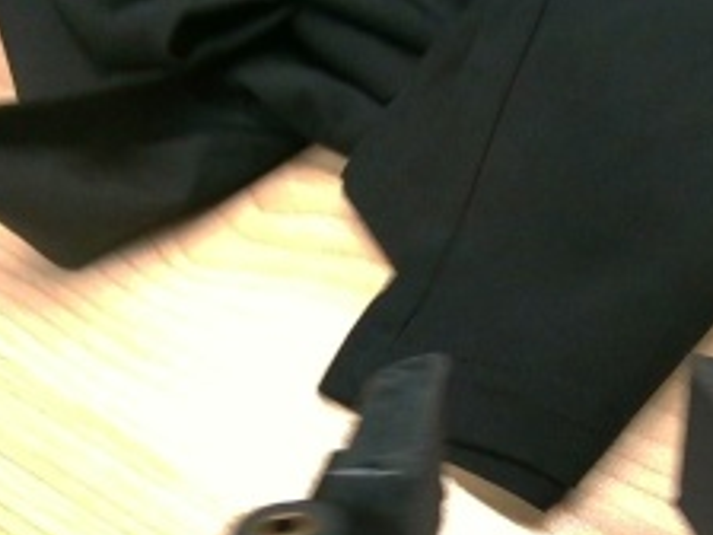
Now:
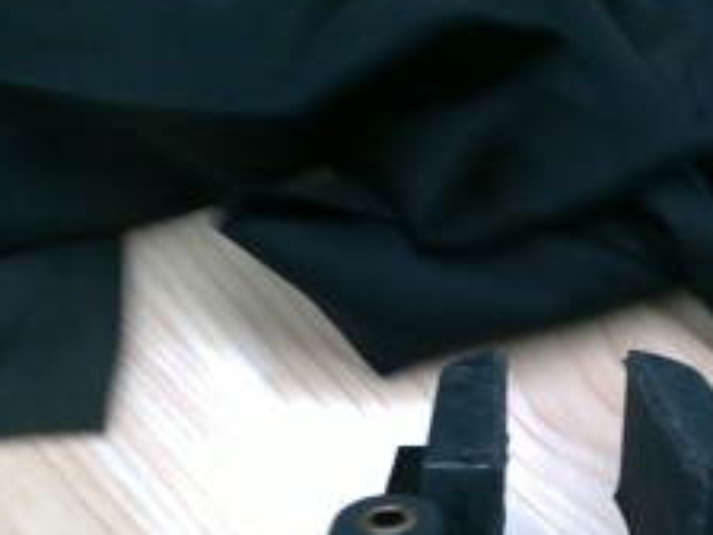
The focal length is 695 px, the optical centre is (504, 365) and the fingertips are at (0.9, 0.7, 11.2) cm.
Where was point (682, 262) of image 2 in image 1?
[291, 117]
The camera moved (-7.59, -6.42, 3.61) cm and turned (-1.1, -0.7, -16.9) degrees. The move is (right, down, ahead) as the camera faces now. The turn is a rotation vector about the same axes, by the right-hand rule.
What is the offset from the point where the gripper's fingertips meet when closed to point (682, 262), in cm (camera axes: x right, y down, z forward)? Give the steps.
In image 1: (291, 117)
Lens distortion: small
Corrected for the turn = (291, 117) rotated by (1.1, 0.7, 16.9) degrees = (382, 52)
Parallax in x = 382 - 682 = -300 px
Pixels from centre = 382 - 504 = -122 px
Depth = (focal length * move right - pixels from centre * move ahead) / parallax = (695 * (-7.59) - (-122) * 3.61) / (-300) = (-5275.05 - (-440.42)) / (-300) = -4834.63 / (-300) = 16.1 cm
Right of the camera = (x - centre x) * depth / focal length = (682 - 504) * 16.1 / 695 = 4.1 cm
Down from the camera = (y - centre y) * depth / focal length = (262 - 365) * 16.1 / 695 = -2.4 cm
From the fingertips = (right, down, depth) - fingertips = (4.1, -2.4, 16.1) - (0.9, 0.7, 11.2) = (3.2, -3.1, 4.9) cm
Between the fingers? no
